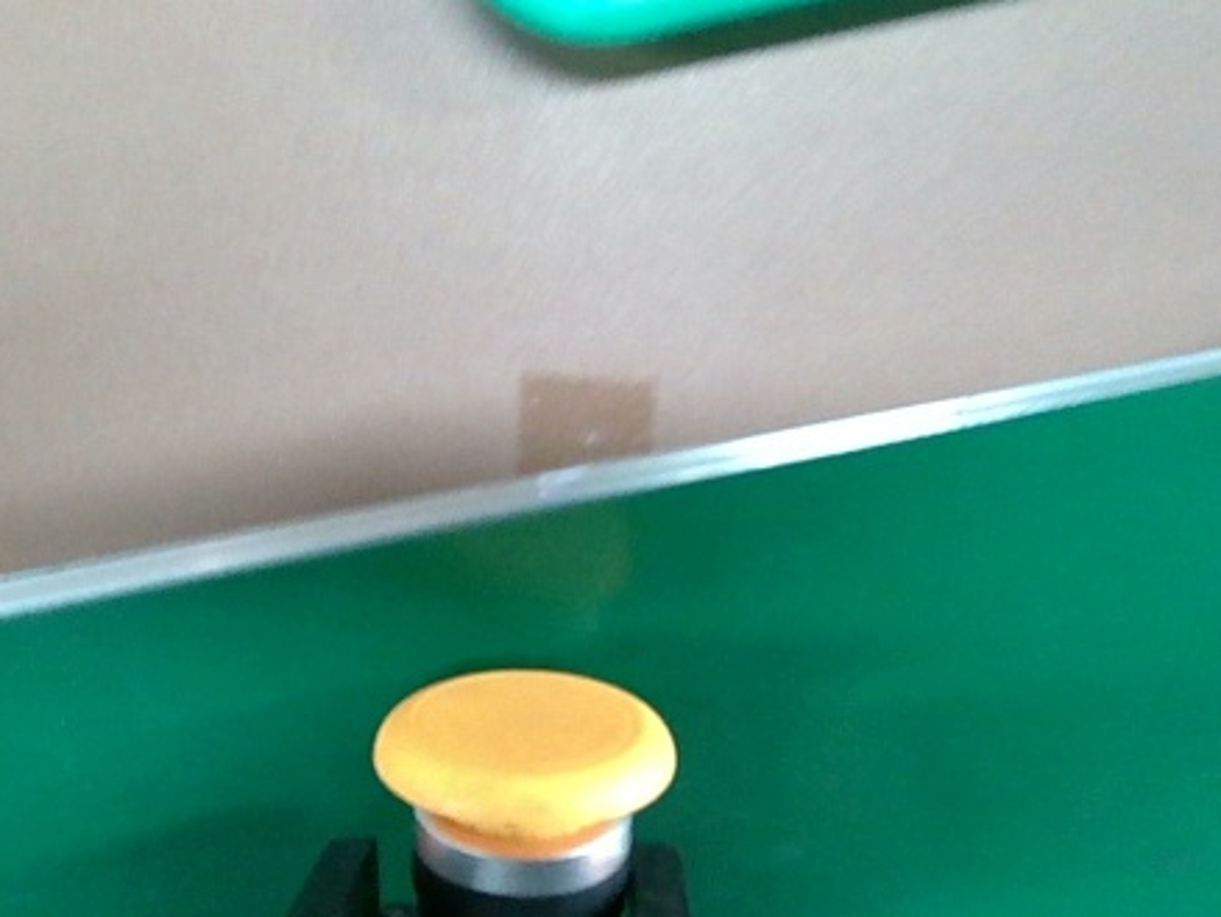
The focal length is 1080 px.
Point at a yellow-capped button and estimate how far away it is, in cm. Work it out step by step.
Location: (531, 762)
Opposite edges: (374, 762), (673, 762)
Apparent size = 673 − 374 = 299 px
Physical size ≈ 3.8 cm
Depth = focal length × physical size / apparent size = 1080 × 3.8 / 299 = 13.7 cm
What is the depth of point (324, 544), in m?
0.169
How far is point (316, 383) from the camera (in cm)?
23.3
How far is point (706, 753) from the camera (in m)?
0.175
